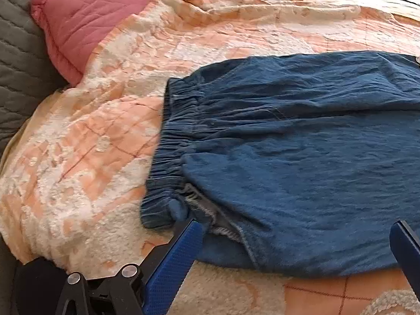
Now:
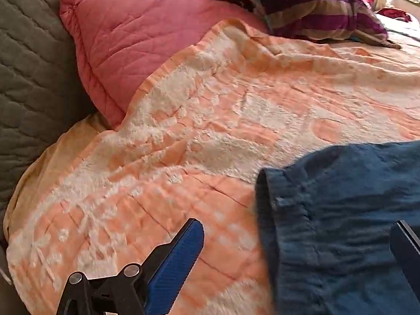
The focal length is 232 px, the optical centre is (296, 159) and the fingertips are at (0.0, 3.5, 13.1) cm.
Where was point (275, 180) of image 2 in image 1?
[175, 84]
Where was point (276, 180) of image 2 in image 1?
[175, 84]
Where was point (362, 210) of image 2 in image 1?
[246, 95]
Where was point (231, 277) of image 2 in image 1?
[134, 155]
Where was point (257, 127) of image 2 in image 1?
[180, 61]
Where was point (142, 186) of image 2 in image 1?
[90, 115]
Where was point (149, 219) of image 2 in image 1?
[90, 132]
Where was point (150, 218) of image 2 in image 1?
[91, 131]
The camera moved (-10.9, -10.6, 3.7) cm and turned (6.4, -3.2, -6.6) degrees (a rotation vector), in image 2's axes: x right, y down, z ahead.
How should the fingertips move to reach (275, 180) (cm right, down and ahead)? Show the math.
In image 1: (175, 84)
Lens distortion: too large to triangulate
Depth by eye ≈ 24.4 cm
Right of the camera = (x - centre x) × depth / focal length = (275 - 296) × 24.4 / 232 = -2.2 cm
Down from the camera = (y - centre y) × depth / focal length = (180 - 159) × 24.4 / 232 = 2.2 cm
Offset = (right, down, depth) - fingertips = (-2.2, 2.2, 24.4) - (0.0, 3.5, 13.1) = (-2.2, -1.3, 11.3) cm
Between the fingers? no
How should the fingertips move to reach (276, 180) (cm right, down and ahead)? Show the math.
In image 1: (175, 84)
Lens distortion: too large to triangulate
Depth by eye ≈ 24.5 cm
Right of the camera = (x - centre x) × depth / focal length = (276 - 296) × 24.5 / 232 = -2.1 cm
Down from the camera = (y - centre y) × depth / focal length = (180 - 159) × 24.5 / 232 = 2.2 cm
Offset = (right, down, depth) - fingertips = (-2.1, 2.2, 24.5) - (0.0, 3.5, 13.1) = (-2.1, -1.3, 11.4) cm
Between the fingers? no
